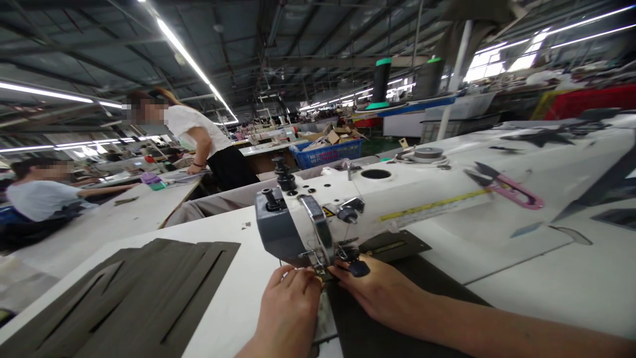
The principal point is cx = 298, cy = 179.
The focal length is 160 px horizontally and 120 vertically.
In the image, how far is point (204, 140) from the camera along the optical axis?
3.305 feet

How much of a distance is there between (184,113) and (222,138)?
0.254 metres

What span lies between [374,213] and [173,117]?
1.244 m

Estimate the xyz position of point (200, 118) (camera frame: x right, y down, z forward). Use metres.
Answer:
(-0.620, -0.510, 0.984)

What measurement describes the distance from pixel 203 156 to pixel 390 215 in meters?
1.220

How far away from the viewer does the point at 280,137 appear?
1.843 metres

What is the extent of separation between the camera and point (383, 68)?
362mm

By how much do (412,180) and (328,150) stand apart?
1288mm

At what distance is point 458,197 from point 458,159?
0.179 ft

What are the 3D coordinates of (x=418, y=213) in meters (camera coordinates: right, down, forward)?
(0.128, 0.048, 0.166)

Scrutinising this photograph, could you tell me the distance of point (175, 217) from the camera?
0.696 m

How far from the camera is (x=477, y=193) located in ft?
0.556

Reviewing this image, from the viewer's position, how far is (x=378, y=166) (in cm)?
19.2

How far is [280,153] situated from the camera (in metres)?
1.980

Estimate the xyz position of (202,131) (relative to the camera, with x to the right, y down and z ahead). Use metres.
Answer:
(-0.603, -0.396, 0.975)

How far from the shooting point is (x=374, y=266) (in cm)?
22.2

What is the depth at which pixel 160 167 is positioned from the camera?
5.709ft
